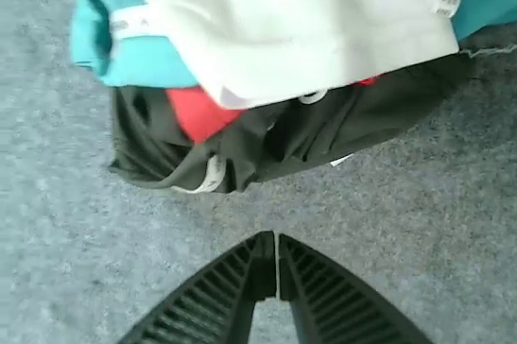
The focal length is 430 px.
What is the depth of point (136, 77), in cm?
16.2
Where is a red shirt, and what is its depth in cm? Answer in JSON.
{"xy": [199, 112], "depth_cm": 13.6}
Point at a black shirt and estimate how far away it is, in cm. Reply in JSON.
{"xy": [310, 137], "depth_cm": 21.1}
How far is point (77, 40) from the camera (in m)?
0.252
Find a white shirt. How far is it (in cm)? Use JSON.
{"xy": [301, 20], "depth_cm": 12.2}
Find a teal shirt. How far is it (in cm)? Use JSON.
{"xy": [135, 52], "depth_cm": 16.2}
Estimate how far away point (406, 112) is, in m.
0.209
